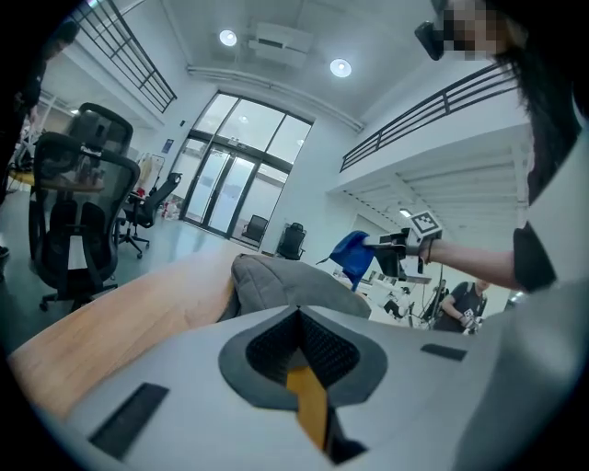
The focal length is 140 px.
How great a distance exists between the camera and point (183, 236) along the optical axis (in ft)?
8.190

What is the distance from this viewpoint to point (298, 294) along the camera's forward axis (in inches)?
8.90

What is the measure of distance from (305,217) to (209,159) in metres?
3.453

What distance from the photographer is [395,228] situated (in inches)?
178.81

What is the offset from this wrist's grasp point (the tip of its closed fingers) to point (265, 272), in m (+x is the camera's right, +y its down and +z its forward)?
(-0.076, 0.028, 0.186)

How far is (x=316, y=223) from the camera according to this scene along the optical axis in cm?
401.7

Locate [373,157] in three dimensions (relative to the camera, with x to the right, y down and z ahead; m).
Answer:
(1.434, -1.472, 2.217)

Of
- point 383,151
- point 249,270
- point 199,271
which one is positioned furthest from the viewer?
point 383,151

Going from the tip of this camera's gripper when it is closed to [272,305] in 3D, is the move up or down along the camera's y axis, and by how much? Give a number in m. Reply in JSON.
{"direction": "down", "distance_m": 0.052}

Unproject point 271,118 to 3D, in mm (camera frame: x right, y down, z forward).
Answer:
(-807, -3863, 3714)

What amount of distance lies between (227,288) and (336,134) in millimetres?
5087

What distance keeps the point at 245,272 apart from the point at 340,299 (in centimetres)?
22.7

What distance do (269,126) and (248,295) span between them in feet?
16.719

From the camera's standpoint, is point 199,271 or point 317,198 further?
point 317,198

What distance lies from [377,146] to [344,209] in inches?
81.07

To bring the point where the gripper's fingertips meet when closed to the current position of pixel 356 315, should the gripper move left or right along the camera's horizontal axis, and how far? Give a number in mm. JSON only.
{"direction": "right", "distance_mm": 124}

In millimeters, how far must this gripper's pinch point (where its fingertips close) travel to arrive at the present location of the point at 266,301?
124

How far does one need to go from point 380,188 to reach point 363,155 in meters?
0.860

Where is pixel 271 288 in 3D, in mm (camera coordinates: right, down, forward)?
(-46, 94, 239)

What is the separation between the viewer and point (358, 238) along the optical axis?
0.353 meters

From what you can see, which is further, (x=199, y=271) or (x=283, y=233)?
(x=283, y=233)

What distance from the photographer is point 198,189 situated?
3557 millimetres

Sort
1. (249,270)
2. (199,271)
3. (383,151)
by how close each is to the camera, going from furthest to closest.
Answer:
1. (383,151)
2. (199,271)
3. (249,270)

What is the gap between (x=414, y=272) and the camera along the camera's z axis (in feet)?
0.791

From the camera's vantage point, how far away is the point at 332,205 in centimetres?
405.1

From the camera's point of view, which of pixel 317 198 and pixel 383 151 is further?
pixel 317 198

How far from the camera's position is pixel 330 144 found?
12.606 ft
